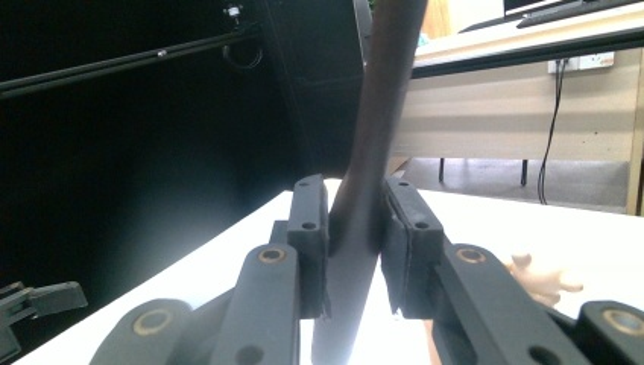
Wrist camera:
Input: Tell me the distance from the camera to the spatula near (372, 152).
Output: around 0.08 m
Input: Estimate the distance between the camera and the spot at (187, 15).
Output: around 1.29 m
Input: What depth would a depth sensor at the camera report for the spot at (243, 146)?
Output: around 1.50 m
Input: Give me the depth of the spot at (151, 177).
Output: around 1.24 m
Input: Work out how far the spot at (292, 279) is from the camera's viewpoint.
Output: around 0.06 m
Input: Judging from the image, how far is the spatula near (372, 152) from the spot at (243, 146)?
Output: around 1.48 m
Input: So how far away from us is the spot at (391, 53) in this picture?
Output: around 0.07 m
